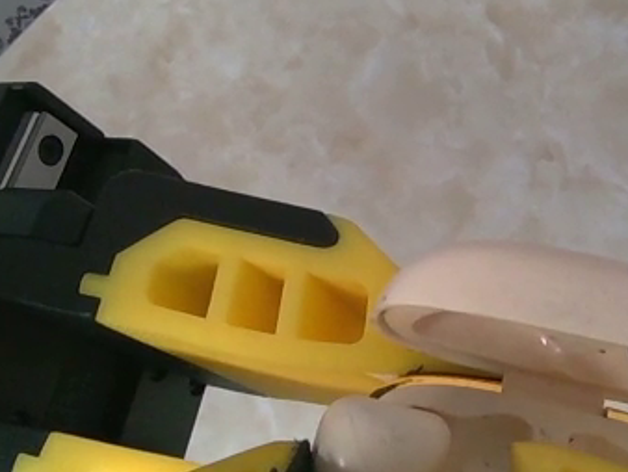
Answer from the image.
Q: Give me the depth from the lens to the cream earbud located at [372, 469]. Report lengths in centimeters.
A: 8.8 centimeters
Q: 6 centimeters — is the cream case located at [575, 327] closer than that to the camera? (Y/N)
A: N
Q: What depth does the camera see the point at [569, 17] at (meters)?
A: 0.396 meters
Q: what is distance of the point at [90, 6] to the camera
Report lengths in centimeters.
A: 55.3 centimeters
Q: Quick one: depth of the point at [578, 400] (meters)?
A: 0.097 meters
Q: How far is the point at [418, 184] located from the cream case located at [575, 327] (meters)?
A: 0.325 meters
